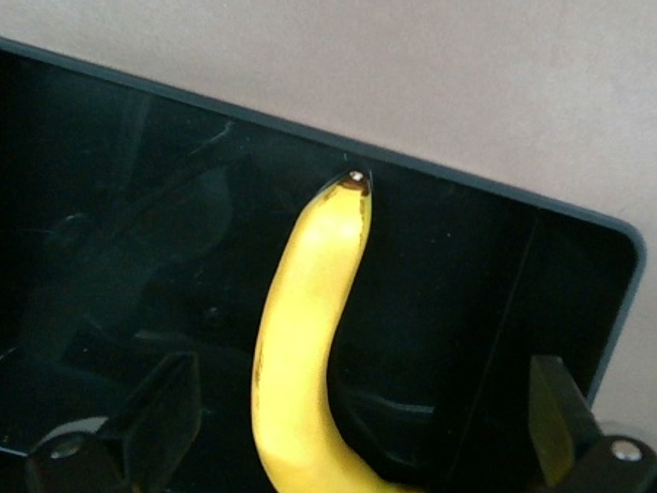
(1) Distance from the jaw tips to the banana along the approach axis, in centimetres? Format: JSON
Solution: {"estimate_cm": 9.9}
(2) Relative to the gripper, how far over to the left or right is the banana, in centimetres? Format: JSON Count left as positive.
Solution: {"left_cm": 2.9}
